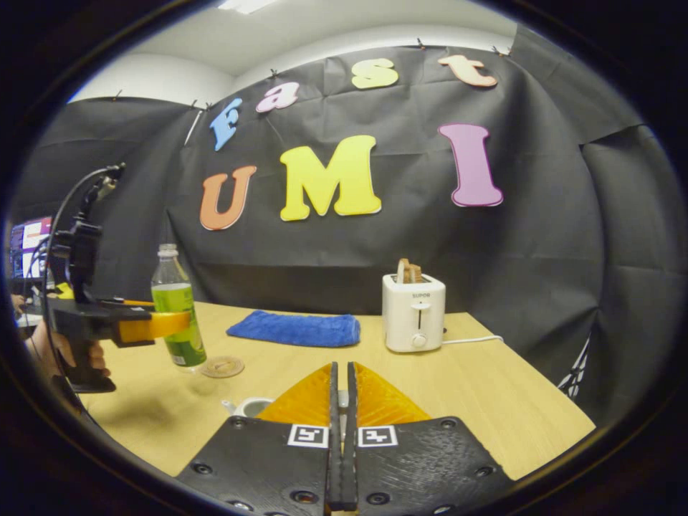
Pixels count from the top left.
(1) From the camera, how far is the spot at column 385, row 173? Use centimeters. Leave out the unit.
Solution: 65.3
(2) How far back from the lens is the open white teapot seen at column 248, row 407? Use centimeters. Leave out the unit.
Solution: 18.9
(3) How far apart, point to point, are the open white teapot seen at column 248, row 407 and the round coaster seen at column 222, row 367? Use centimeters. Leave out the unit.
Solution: 21.7
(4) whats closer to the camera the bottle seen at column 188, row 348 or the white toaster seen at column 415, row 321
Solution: bottle
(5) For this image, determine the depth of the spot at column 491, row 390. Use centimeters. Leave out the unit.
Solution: 24.7
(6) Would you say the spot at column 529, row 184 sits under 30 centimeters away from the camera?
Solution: no
